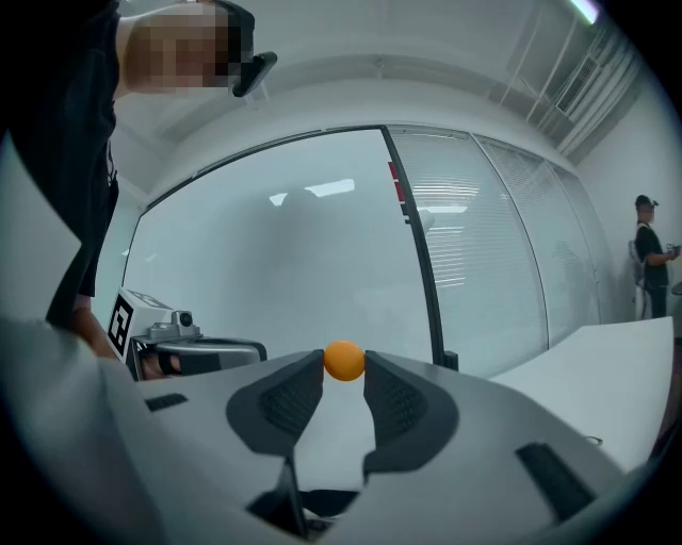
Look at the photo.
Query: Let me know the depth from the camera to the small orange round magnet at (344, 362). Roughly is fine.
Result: 104 millimeters
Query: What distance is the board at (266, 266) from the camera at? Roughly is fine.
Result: 302 millimeters
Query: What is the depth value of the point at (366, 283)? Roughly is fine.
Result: 270 millimeters
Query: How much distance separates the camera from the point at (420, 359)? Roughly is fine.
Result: 228 millimeters
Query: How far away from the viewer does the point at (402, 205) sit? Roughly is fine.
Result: 293 millimeters
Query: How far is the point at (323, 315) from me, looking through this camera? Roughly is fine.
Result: 267 millimeters
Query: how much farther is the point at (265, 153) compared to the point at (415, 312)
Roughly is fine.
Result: 141 millimeters
